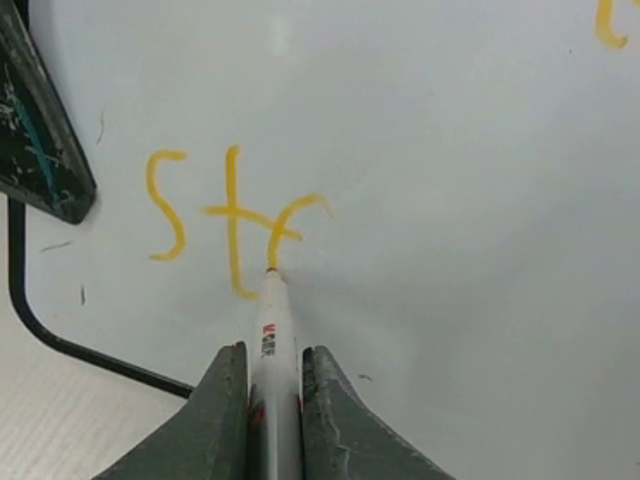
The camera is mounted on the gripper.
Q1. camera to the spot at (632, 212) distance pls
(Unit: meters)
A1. 0.204 m.

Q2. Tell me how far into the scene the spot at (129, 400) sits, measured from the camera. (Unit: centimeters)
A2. 25.6 cm.

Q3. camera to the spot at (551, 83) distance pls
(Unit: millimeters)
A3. 195 mm.

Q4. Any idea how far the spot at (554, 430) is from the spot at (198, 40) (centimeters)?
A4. 16.3 cm.

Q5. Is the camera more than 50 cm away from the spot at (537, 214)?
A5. No.

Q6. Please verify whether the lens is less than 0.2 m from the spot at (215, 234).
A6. No.

